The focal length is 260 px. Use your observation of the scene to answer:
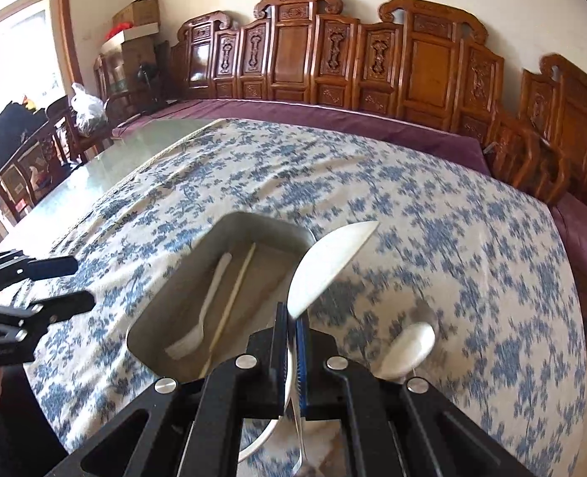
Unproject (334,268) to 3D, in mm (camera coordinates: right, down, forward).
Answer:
(18, 13, 112)

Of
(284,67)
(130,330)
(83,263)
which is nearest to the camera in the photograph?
(130,330)

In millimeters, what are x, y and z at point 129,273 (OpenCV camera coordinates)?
(-236, 47, 313)

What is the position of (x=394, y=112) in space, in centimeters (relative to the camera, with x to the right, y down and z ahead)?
(47.4, -59.5, 104.0)

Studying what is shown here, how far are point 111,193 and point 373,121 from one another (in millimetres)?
995

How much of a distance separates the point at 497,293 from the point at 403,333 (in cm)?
17.5

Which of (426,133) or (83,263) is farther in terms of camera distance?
(426,133)

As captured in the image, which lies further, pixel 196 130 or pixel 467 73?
pixel 467 73

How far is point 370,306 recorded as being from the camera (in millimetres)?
273

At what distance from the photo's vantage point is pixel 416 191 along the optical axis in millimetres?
427

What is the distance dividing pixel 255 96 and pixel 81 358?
4.898 ft

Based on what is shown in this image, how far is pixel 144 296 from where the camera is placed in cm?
28.5

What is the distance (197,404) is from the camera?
0.211ft

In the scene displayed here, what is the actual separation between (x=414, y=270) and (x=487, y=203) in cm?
27.5

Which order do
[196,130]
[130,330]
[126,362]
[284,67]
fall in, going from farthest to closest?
[284,67]
[196,130]
[126,362]
[130,330]

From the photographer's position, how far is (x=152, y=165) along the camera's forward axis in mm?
555

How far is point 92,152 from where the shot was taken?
1.33 metres

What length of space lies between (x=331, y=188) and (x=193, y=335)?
321 mm

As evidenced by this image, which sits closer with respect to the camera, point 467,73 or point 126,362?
point 126,362

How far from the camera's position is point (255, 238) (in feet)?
1.09

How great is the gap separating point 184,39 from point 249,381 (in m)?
2.11

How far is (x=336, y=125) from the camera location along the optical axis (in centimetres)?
95.6

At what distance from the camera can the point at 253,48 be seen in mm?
1193
